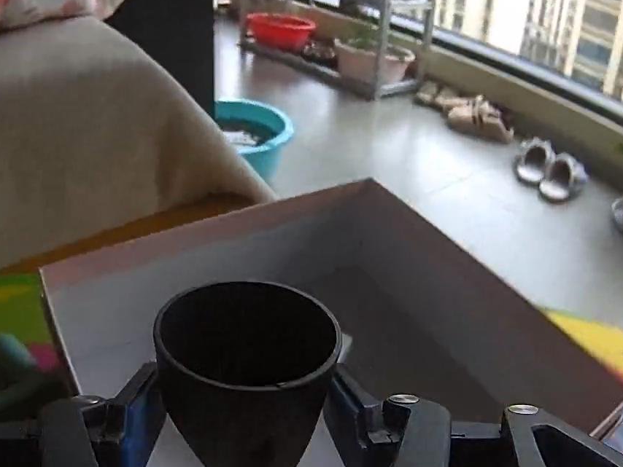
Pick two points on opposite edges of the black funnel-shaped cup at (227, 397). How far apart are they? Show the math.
True size ≈ 4.9 cm
Edges: (205, 466), (265, 282)
Size in pixels = √((265 − 205)² + (466 − 282)²) = 194 px
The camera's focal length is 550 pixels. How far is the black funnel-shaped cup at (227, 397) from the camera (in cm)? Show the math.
Depth = focal length × true size ÷ size in pixels = 550 × 4.9 ÷ 194 = 13.9 cm
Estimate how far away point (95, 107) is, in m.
0.341
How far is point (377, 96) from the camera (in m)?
2.045
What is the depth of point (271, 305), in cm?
14.0
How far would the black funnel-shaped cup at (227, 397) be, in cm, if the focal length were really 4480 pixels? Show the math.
Depth = focal length × true size ÷ size in pixels = 4480 × 4.9 ÷ 194 = 113.2 cm
